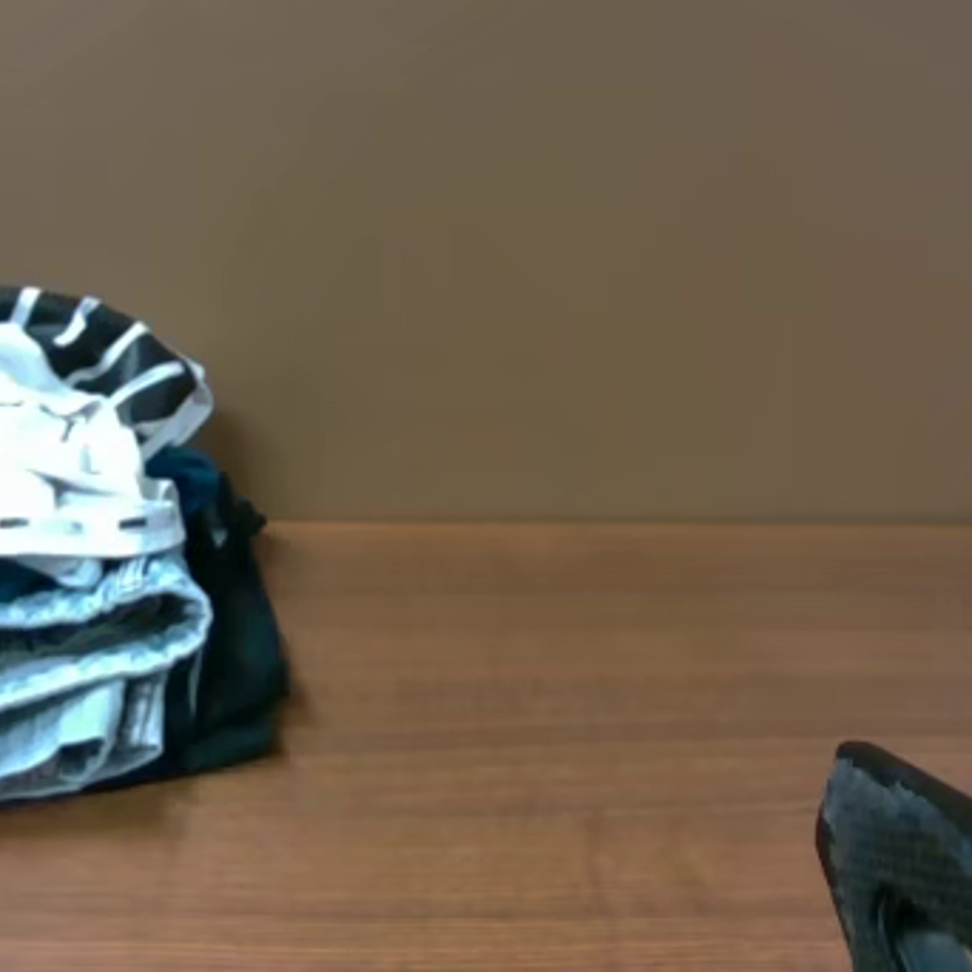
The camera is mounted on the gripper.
Determine whether the grey garment near x=18, y=686 is positioned to the right of the gripper in the frame.
=> Nope.
How far in the gripper's pointing direction does the grey garment near x=18, y=686 lie beyond the fingertips? A rough figure will do.
=> 223 mm.
